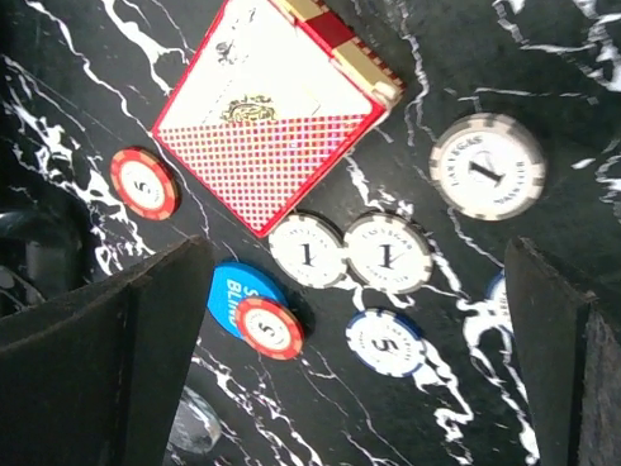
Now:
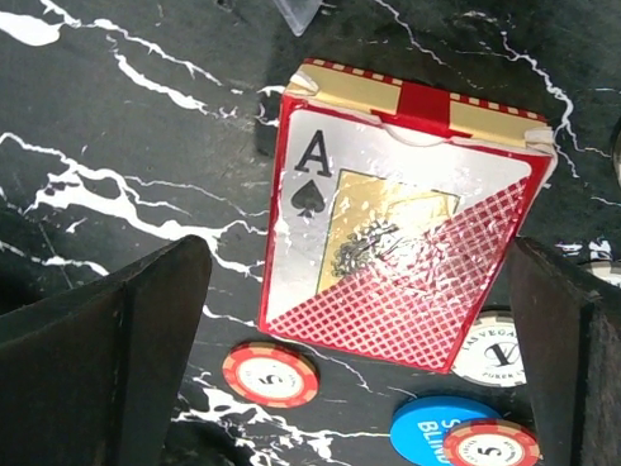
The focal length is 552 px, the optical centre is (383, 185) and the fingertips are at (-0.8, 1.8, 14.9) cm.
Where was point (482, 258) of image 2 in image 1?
[316, 159]
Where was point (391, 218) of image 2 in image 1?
[273, 96]
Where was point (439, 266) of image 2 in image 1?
[287, 149]
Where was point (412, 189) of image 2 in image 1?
[294, 82]
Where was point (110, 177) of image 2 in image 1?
out of view
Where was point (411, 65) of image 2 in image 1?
[340, 3]
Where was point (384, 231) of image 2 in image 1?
[264, 103]
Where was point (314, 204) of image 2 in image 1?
[230, 57]
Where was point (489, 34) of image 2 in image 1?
[396, 12]
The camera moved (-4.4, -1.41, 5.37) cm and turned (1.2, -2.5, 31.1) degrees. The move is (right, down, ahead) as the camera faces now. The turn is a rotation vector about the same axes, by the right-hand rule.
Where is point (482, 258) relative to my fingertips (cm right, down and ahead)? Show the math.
Match in image 1: (316, 159)
Lens distortion: small
Corrected for the turn = (316, 159) rotated by (-1.2, 2.5, -31.1) degrees = (338, 202)
Shift in x = 338 - 482 = -144 px
Pixels from centre = 338 - 383 = -45 px
Depth = (focal length * move right - pixels from centre * move ahead) / shift = (552 * (-4.4) - (-45) * 5.37) / (-144) = (-2428.8 - (-241.65)) / (-144) = -2187.15 / (-144) = 15.2 cm
Right of the camera = (x - centre x) * depth / focal length = (482 - 383) * 15.2 / 552 = 2.7 cm
Down from the camera = (y - centre y) * depth / focal length = (258 - 185) * 15.2 / 552 = 2.0 cm
From the fingertips = (right, down, depth) - fingertips = (2.7, 2.0, 15.2) - (-0.8, 1.8, 14.9) = (3.5, 0.2, 0.3) cm
Would closing now pinch that exact spot? maybe
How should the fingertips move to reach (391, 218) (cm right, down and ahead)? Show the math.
Match in image 1: (273, 96)
Lens distortion: small
Corrected for the turn = (273, 96) rotated by (-1.2, 2.5, -31.1) degrees = (270, 170)
Shift in x = 270 - 391 = -121 px
Pixels from centre = 270 - 383 = -113 px
Depth = (focal length * move right - pixels from centre * move ahead) / shift = (552 * (-4.4) - (-113) * 5.37) / (-121) = (-2428.8 - (-606.81)) / (-121) = -1821.99 / (-121) = 15.1 cm
Right of the camera = (x - centre x) * depth / focal length = (391 - 383) * 15.1 / 552 = 0.2 cm
Down from the camera = (y - centre y) * depth / focal length = (218 - 185) * 15.1 / 552 = 0.9 cm
From the fingertips = (right, down, depth) - fingertips = (0.2, 0.9, 15.1) - (-0.8, 1.8, 14.9) = (1.0, -0.9, 0.2) cm
Would closing now pinch that exact spot? maybe
